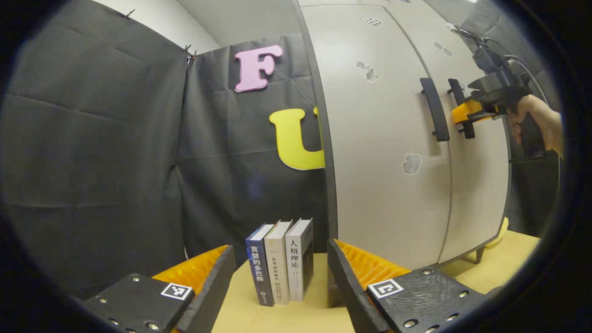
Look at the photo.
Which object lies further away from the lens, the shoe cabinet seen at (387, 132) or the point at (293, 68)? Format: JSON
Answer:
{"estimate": "point at (293, 68)"}
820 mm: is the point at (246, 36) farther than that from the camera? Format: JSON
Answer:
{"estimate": true}
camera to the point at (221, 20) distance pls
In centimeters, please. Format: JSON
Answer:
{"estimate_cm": 153.1}
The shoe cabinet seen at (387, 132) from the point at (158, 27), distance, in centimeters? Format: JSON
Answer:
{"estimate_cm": 188.2}
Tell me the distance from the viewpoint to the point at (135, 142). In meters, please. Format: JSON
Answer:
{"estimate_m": 0.614}
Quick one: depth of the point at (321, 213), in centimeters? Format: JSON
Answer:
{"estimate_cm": 83.5}
